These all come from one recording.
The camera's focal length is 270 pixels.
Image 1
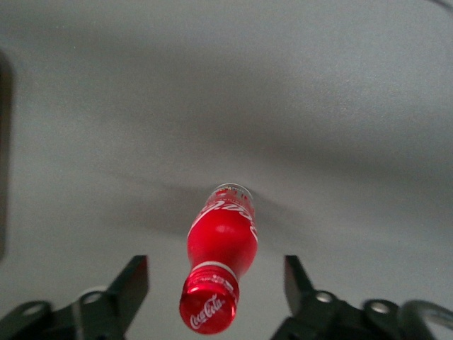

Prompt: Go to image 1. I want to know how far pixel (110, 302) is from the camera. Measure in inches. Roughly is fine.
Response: 4 inches

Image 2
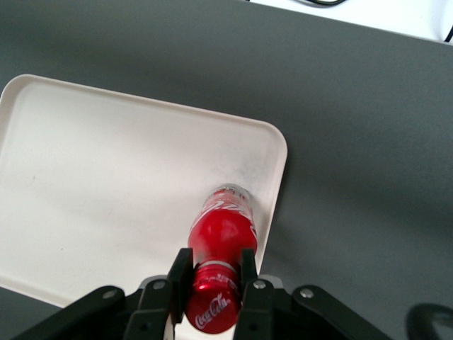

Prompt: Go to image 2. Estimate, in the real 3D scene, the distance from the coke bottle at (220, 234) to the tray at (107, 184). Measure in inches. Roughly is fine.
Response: 9 inches

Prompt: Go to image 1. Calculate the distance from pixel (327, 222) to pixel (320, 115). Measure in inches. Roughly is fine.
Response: 5 inches

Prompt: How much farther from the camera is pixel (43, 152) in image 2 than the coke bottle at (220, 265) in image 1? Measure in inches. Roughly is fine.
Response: 8 inches

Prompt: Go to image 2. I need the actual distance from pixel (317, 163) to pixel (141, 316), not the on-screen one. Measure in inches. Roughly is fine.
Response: 10 inches

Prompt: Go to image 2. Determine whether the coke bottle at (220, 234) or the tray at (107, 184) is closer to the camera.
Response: the coke bottle

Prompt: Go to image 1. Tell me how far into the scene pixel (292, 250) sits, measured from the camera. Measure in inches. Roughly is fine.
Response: 12 inches

